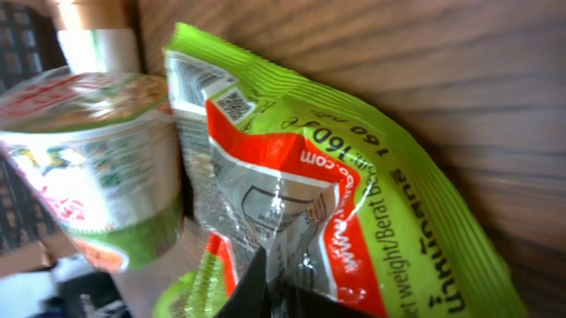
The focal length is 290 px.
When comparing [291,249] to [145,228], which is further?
[145,228]

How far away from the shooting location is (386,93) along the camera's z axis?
83 millimetres

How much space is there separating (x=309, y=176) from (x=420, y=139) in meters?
0.03

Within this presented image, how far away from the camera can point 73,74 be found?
0.19 meters

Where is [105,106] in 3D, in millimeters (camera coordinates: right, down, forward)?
(-85, -25, 139)

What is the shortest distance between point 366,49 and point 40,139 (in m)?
0.13

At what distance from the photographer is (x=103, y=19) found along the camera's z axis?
0.634ft

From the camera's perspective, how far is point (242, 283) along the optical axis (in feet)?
0.22

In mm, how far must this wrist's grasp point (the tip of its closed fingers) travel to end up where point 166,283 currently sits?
264

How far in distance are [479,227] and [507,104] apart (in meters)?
0.03

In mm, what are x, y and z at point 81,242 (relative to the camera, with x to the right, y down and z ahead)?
(-109, 46, 156)

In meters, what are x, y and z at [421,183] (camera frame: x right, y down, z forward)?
(0.035, 0.006, 0.071)

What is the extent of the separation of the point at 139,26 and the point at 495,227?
242 millimetres

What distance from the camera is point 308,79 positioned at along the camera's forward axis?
0.329 ft

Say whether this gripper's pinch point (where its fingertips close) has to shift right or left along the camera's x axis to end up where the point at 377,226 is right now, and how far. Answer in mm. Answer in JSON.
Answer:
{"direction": "right", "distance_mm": 23}

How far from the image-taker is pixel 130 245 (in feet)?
0.51

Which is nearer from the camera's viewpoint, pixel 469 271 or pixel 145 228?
pixel 469 271

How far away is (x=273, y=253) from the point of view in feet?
0.26

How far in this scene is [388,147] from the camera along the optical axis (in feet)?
0.24

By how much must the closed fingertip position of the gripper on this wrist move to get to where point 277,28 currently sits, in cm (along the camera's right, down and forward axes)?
(-0.1, -8.4, 1.4)

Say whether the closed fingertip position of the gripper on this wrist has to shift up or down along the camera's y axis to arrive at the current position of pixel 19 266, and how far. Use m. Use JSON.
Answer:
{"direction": "down", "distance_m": 0.145}

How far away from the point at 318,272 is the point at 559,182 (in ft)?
0.18

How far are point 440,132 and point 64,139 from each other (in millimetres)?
138

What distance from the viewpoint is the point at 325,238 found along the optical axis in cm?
7.4
